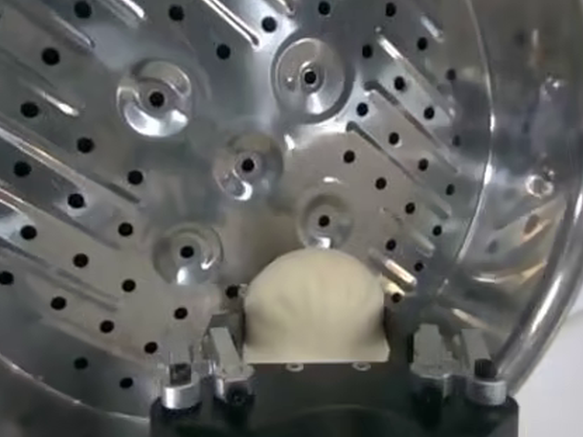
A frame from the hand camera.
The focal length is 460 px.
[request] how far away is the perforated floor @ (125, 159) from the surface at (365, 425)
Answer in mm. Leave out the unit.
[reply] 149
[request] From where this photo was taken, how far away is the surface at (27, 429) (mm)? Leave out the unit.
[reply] 204
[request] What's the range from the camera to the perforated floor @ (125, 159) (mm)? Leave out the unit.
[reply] 209
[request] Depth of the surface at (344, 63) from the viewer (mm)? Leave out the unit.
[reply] 228
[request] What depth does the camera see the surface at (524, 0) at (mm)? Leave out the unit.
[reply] 206
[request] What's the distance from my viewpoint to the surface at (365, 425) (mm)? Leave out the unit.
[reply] 137
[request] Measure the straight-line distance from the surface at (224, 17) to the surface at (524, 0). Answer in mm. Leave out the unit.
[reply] 136
